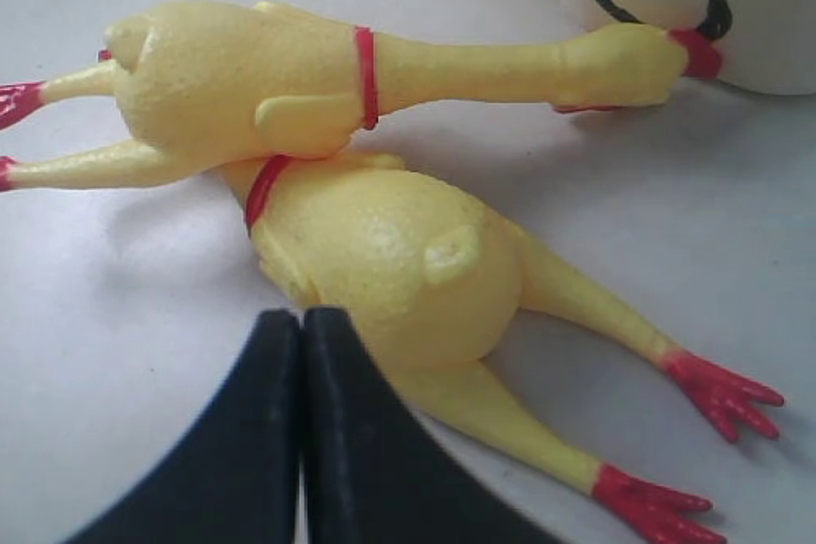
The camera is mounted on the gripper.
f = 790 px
(1) how far left-right is the rubber chicken at pixel <370, 237> relative to the hand
Solution: Should be 3.0 centimetres to the right.
(2) how far ahead of the gripper tips is the rubber chicken at pixel <370, 237> along its axis
Solution: The rubber chicken at pixel <370, 237>: 18.3 centimetres.
